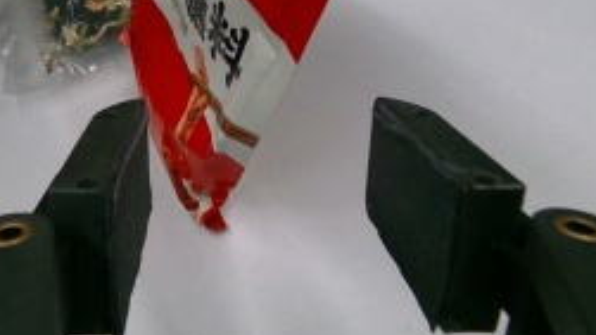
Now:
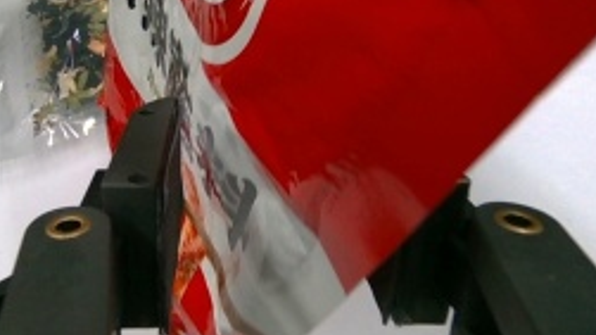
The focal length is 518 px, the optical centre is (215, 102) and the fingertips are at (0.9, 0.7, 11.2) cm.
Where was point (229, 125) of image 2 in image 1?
out of view
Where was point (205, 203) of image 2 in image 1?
[211, 67]
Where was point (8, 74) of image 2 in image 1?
[17, 32]
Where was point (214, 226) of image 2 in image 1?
[217, 78]
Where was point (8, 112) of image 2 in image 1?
[21, 60]
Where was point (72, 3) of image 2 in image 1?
out of view
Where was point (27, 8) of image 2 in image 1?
out of view
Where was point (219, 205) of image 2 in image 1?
[222, 59]
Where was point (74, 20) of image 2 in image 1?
out of view
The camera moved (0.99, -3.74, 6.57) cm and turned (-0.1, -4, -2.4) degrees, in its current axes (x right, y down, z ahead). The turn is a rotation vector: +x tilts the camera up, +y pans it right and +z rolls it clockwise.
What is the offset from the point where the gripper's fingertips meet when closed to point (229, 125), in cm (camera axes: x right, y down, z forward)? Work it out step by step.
In image 1: out of view, so can't triangulate
Depth: about 10.5 cm
Right of the camera = (x - centre x) * depth / focal length = (229 - 215) * 10.5 / 518 = 0.3 cm
Down from the camera = (y - centre y) * depth / focal length = (125 - 102) * 10.5 / 518 = 0.5 cm
From the fingertips = (right, down, depth) - fingertips = (0.3, 0.5, 10.5) - (0.9, 0.7, 11.2) = (-0.6, -0.2, -0.7) cm
Would closing now pinch that exact spot? yes
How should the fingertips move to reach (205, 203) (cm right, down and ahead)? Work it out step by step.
In image 1: (211, 67)
Lens distortion: small
Without the rotation = (211, 67) rotated by (0.1, 4, 2.4) degrees = (249, 67)
Parallax in y = 67 - 203 = -136 px
Pixels from centre = 67 - 102 = -35 px
Depth = (focal length * move down - pixels from centre * move ahead) / parallax = (518 * (-3.74) - (-35) * 6.57) / (-136) = (-1937.32 - (-229.95)) / (-136) = -1707.37 / (-136) = 12.6 cm
Right of the camera = (x - centre x) * depth / focal length = (205 - 215) * 12.6 / 518 = -0.2 cm
Down from the camera = (y - centre y) * depth / focal length = (203 - 102) * 12.6 / 518 = 2.5 cm
From the fingertips = (right, down, depth) - fingertips = (-0.2, 2.5, 12.6) - (0.9, 0.7, 11.2) = (-1.1, 1.8, 1.4) cm
Would closing now pinch that exact spot? no
